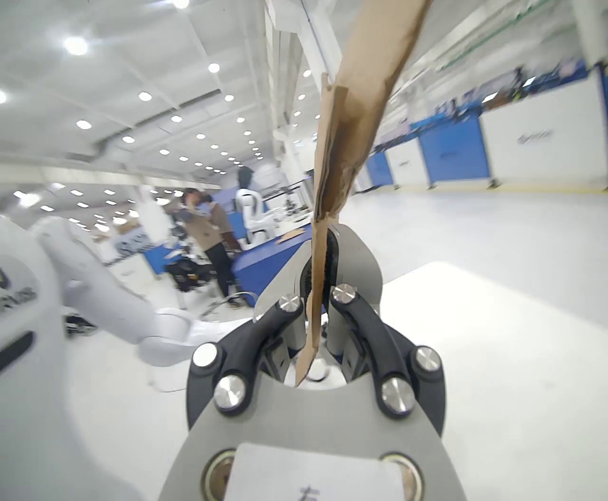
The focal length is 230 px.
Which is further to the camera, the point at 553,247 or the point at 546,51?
the point at 546,51

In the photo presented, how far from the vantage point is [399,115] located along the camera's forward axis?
19.398ft

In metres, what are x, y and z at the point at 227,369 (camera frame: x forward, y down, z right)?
(0.062, 0.037, -0.025)

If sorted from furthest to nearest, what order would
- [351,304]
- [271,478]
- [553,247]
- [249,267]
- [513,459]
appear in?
1. [553,247]
2. [249,267]
3. [513,459]
4. [351,304]
5. [271,478]

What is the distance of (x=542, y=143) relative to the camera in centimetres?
267.5

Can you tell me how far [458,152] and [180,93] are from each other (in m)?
5.630

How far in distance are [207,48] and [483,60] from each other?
5.025 metres

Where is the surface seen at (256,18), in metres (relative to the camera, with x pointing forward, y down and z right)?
(3.980, -4.067, -1.141)

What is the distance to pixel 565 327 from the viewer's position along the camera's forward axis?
0.444m

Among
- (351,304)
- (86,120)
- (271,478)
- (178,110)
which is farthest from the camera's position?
(178,110)

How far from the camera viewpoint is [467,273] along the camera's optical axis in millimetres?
729

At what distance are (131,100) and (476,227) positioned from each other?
6.128 meters

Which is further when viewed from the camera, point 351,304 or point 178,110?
point 178,110

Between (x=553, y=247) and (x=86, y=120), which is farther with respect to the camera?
(x=86, y=120)

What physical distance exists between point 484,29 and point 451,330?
18.243 ft

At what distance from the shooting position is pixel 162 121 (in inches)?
199.77

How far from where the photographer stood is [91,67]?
3.040 meters

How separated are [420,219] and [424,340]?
314.7cm

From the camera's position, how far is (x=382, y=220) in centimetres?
402.2

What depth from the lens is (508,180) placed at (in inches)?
128.43

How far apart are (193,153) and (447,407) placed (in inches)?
311.23

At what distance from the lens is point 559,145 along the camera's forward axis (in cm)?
250.1

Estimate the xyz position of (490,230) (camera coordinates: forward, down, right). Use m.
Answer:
(2.343, -0.069, 1.785)
